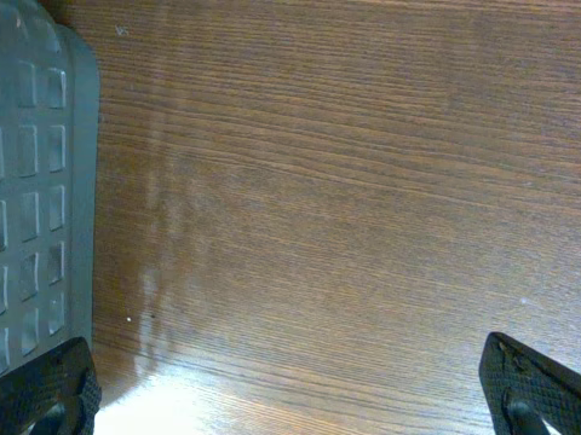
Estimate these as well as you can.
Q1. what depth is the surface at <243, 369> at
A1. Looking through the camera, the surface at <243, 369> is about 29.3 centimeters away.

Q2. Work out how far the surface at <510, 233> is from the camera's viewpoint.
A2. The depth of the surface at <510, 233> is 23.1 centimeters.

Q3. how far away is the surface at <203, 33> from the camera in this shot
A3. Relative to the camera, the surface at <203, 33> sits at a depth of 24.7 centimeters.

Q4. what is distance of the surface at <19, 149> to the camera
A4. Looking through the camera, the surface at <19, 149> is about 20.3 centimeters away.

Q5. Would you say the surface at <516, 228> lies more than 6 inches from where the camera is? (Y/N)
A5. Y

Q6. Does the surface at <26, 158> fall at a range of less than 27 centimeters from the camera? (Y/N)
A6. Y

